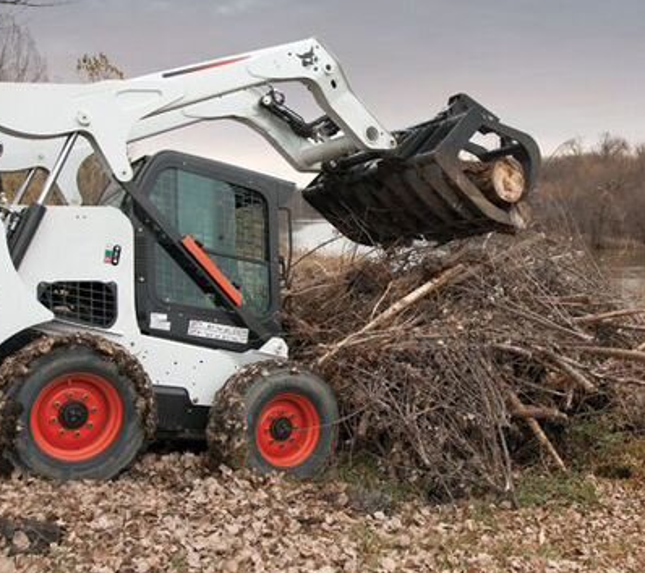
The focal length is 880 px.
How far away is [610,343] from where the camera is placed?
8.01 meters

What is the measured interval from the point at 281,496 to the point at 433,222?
2.73 m

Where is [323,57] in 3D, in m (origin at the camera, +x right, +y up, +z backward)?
(0.01, 1.77, -6.75)

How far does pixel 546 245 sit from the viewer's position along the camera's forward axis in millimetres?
8504

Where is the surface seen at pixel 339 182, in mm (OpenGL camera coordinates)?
(146, 900, -7572)

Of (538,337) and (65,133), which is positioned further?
(538,337)

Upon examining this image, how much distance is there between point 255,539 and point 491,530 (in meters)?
1.63

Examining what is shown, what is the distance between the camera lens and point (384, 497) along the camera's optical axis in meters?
5.97

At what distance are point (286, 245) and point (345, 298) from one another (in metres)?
0.81

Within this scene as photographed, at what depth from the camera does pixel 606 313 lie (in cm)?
785

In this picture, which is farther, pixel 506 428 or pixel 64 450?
pixel 506 428

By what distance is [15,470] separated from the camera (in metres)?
5.20

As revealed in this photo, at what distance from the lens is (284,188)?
6.71 metres

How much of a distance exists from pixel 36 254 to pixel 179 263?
3.27 ft

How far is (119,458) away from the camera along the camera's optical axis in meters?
5.55

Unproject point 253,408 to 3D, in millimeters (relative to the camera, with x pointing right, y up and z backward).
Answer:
(-465, -822, -5952)

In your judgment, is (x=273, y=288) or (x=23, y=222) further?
(x=273, y=288)

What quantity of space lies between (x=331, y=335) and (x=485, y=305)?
131 centimetres

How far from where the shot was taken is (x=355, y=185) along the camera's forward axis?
7.49 m

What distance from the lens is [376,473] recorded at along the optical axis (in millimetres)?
6437

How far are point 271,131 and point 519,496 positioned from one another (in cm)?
332
